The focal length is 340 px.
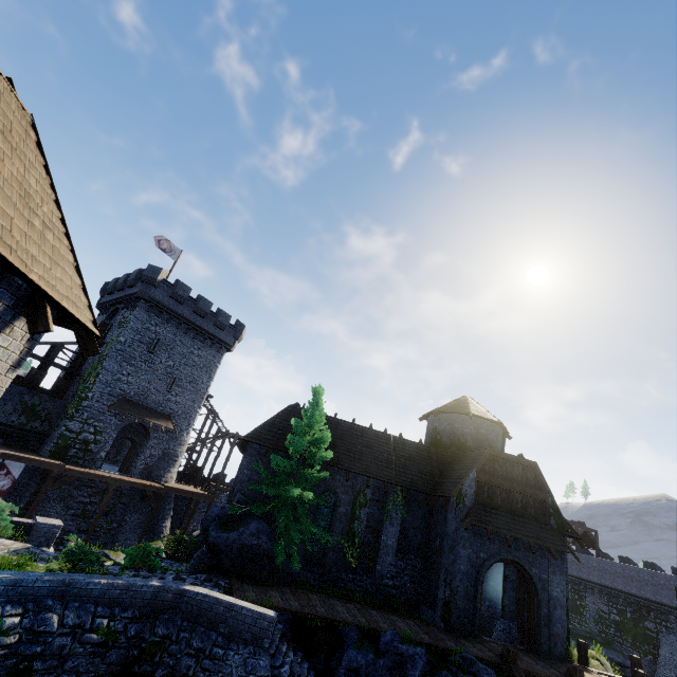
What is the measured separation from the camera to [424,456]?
23.0 metres

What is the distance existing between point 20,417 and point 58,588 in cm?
2298

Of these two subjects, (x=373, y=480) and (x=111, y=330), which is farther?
(x=111, y=330)

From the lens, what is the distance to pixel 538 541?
1764 cm

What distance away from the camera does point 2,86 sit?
19.0 feet

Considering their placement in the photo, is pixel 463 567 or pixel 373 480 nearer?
pixel 463 567

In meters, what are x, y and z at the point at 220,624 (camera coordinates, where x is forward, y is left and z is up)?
(10.05, 3.50, -8.50)

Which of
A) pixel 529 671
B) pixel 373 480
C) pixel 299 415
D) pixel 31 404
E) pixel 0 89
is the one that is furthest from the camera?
pixel 31 404

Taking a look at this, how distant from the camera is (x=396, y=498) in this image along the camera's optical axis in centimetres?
2042

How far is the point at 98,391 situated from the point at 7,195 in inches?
1058

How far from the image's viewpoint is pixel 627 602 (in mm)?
35031

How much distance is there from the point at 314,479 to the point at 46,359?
2493cm

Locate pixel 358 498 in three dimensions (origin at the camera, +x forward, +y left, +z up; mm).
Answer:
(20125, -1163, -9528)

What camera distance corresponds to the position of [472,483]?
18.8 meters

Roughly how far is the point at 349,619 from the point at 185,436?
2427 cm

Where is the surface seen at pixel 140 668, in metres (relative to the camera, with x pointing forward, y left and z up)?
(9.04, 5.30, -8.80)

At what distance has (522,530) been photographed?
17875 millimetres

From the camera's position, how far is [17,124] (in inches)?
235

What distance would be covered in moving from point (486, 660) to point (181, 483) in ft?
98.8

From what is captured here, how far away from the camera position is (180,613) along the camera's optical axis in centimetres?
1006

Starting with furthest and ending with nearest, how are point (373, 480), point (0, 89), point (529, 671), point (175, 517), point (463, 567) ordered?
point (175, 517), point (373, 480), point (463, 567), point (529, 671), point (0, 89)

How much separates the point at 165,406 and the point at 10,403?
1044cm

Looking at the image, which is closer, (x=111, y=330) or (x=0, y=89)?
(x=0, y=89)
